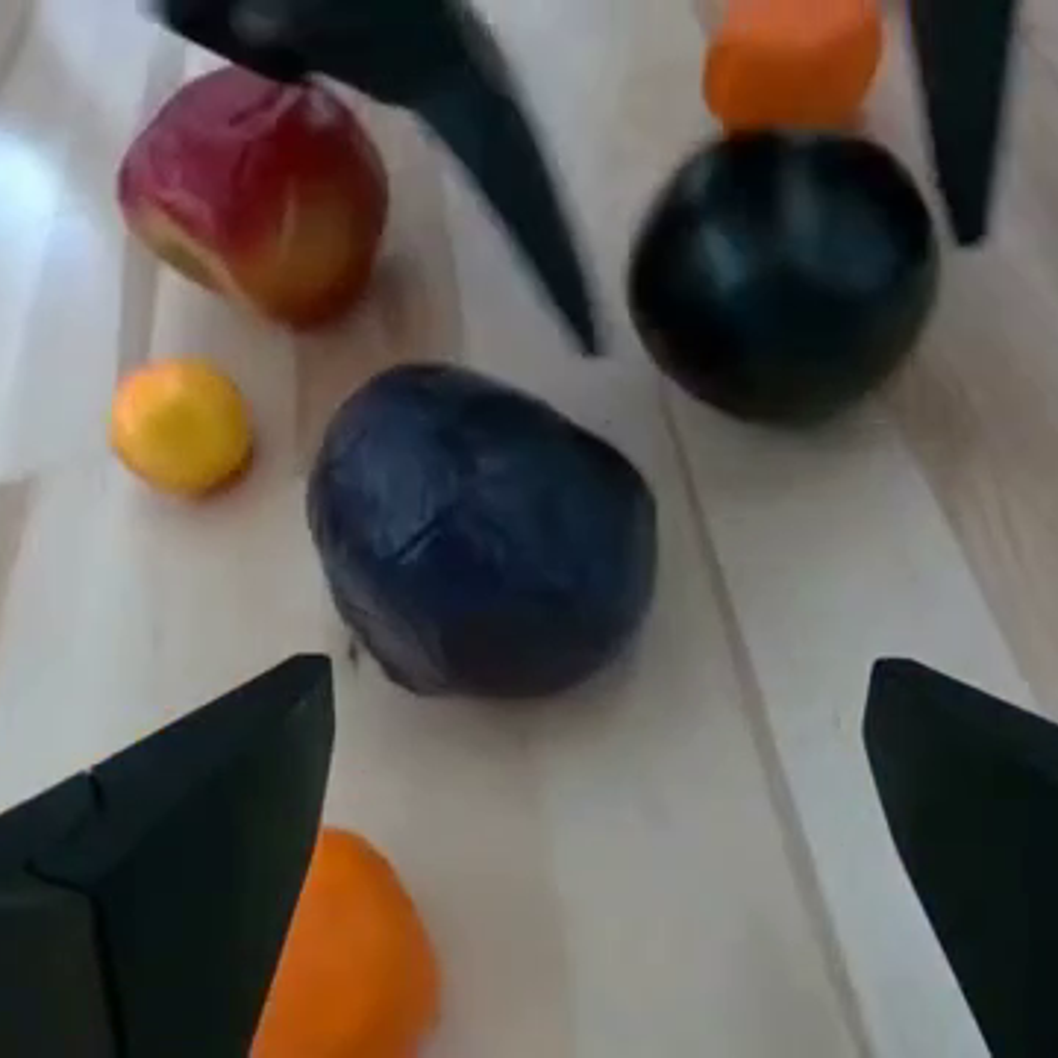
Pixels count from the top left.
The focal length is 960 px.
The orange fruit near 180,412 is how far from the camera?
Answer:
21.5 centimeters
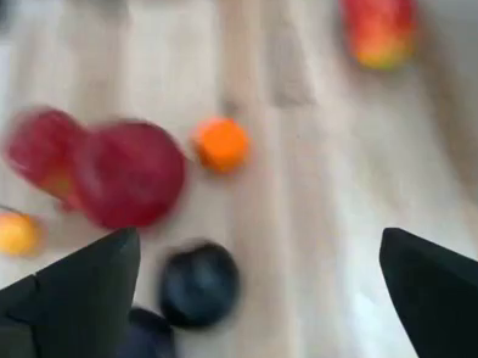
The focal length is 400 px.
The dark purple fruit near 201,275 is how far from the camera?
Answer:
23.8 centimeters
